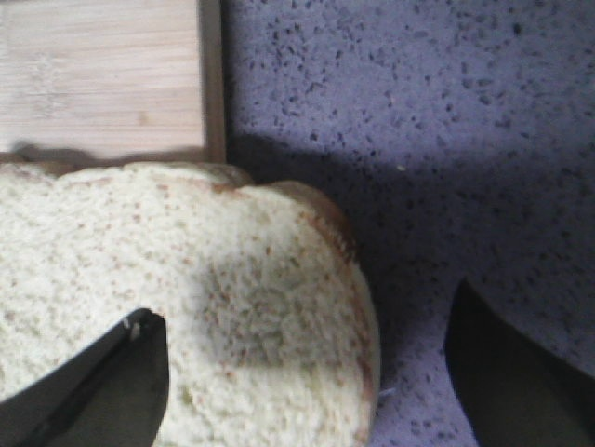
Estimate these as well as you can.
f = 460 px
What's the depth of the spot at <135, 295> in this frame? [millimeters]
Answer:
Around 153 mm
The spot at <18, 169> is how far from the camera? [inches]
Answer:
Around 6 in
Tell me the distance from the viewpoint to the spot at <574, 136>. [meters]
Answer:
Around 0.14 m
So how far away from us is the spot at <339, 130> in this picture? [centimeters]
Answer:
Around 16 cm
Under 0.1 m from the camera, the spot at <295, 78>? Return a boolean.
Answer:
False
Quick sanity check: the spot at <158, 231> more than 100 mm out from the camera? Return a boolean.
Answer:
True
